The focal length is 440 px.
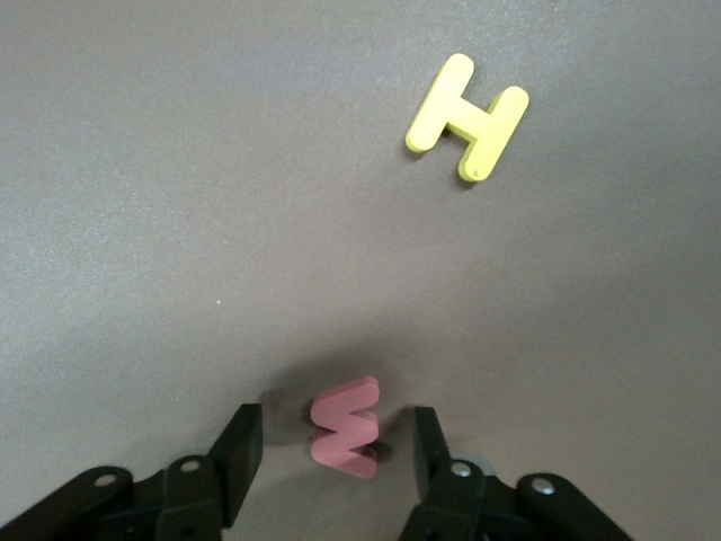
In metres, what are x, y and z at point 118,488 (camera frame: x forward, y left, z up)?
(0.103, 0.058, -0.051)

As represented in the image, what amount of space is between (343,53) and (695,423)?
0.609 feet

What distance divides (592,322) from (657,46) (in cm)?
9.5

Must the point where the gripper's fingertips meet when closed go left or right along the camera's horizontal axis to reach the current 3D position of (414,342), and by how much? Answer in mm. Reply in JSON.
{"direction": "right", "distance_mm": 28}

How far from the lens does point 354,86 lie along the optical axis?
0.14 m

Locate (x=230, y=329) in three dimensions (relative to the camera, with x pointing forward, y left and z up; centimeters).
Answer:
(15.4, 4.7, -1.9)

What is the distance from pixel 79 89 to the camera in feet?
0.46

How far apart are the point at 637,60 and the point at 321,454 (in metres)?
0.17

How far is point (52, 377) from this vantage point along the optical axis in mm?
155

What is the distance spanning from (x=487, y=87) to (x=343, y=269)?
3.04 inches

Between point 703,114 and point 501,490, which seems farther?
point 703,114

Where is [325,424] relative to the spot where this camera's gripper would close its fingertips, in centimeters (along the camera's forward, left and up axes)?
(-1.0, 0.3, 1.0)

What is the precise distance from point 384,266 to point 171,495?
91 mm

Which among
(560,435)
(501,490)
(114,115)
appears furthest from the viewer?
(560,435)

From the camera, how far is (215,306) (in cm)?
15.2

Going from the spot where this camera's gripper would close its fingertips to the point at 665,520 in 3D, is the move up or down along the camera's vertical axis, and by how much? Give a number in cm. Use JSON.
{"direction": "down", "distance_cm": 3.4}

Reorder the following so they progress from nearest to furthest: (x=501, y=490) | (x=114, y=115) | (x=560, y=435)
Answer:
1. (x=501, y=490)
2. (x=114, y=115)
3. (x=560, y=435)

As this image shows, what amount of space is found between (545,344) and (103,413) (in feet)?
0.53

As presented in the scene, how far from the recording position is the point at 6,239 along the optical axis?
0.481 feet

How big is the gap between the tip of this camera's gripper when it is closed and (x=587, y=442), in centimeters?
9.5

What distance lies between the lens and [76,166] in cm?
14.4

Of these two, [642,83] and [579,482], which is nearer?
[642,83]

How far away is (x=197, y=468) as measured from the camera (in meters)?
0.11

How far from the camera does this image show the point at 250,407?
0.15 meters

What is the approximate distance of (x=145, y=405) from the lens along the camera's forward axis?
15.7cm

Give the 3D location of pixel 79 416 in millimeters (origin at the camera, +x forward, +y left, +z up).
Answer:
(157, 103, -51)

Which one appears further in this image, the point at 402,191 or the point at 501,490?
the point at 402,191
